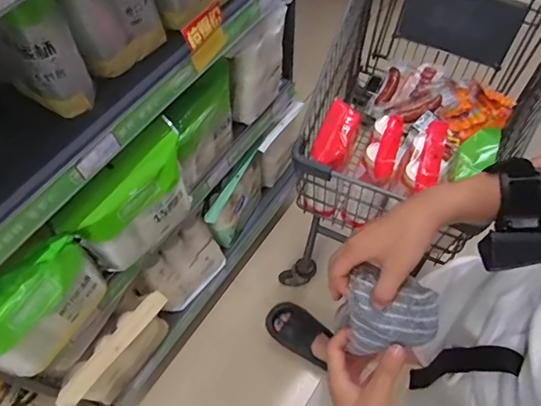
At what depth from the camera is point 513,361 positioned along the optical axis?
15.38 inches

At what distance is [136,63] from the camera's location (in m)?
0.742

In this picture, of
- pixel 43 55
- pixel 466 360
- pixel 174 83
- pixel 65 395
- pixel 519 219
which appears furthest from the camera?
pixel 65 395

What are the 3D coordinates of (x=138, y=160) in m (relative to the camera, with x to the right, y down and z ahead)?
(-0.230, -0.074, 0.777)

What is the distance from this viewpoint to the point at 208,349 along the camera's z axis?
131.3cm

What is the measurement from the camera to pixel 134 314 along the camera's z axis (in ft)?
3.233

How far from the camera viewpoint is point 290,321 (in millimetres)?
1186

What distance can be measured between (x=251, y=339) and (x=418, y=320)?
95.0cm

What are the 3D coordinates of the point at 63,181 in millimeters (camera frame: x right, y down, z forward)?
(-296, -31, 639)

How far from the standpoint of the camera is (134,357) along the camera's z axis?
1.010 metres

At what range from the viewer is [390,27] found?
1162 millimetres

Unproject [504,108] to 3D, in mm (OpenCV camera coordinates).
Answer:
(560, -226, 1067)

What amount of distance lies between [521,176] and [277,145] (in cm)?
91.6

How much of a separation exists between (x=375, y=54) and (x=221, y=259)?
702 millimetres

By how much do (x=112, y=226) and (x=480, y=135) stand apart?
0.697 metres

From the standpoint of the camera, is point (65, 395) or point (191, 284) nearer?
point (65, 395)

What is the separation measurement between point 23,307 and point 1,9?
17.05 inches

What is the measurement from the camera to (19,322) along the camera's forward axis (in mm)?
675

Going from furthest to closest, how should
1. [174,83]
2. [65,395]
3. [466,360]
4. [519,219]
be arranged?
1. [65,395]
2. [174,83]
3. [466,360]
4. [519,219]

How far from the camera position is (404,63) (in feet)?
3.959

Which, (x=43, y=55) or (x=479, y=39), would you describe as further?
(x=479, y=39)

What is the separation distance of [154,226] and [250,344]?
1.918ft

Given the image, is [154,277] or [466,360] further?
[154,277]
